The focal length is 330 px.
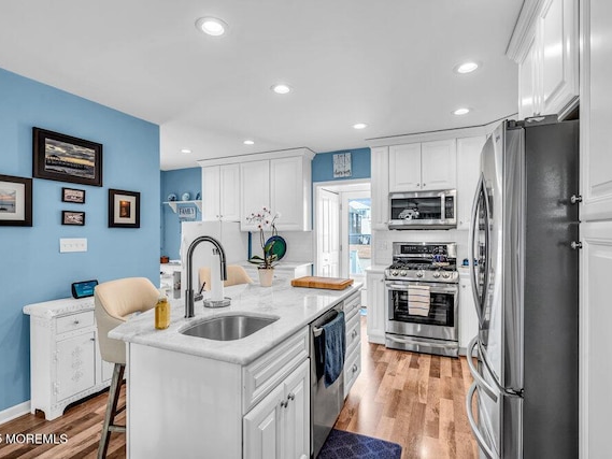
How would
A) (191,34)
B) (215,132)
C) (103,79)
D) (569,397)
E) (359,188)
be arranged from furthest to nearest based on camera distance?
1. (359,188)
2. (215,132)
3. (103,79)
4. (191,34)
5. (569,397)

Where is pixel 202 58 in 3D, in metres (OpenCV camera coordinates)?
(-0.72, -1.20, 2.30)

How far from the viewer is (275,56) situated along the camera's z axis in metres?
2.27

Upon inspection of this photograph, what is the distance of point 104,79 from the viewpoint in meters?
2.60

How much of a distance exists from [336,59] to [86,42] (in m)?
1.63

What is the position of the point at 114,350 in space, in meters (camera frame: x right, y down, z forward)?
(-1.07, 0.68, 1.84)

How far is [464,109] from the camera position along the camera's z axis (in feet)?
10.7

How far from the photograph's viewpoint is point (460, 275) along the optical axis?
3741mm

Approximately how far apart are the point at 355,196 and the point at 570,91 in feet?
15.2

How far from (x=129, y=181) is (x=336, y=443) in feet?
10.1

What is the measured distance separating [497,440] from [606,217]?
990mm

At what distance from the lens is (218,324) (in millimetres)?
1812

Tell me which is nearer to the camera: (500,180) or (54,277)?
(500,180)

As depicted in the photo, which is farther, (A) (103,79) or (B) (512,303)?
(A) (103,79)

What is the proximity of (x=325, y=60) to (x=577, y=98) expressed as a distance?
1.60m

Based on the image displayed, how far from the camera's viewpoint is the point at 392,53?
224cm

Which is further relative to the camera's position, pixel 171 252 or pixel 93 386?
pixel 171 252

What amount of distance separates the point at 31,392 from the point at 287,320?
2.39 meters

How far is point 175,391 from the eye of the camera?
1367 mm

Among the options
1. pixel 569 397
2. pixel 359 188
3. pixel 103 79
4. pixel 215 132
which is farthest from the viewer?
pixel 359 188

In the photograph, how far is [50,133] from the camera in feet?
8.95

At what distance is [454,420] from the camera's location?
245 centimetres

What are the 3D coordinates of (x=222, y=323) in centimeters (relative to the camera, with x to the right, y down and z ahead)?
(-47, 52, 183)
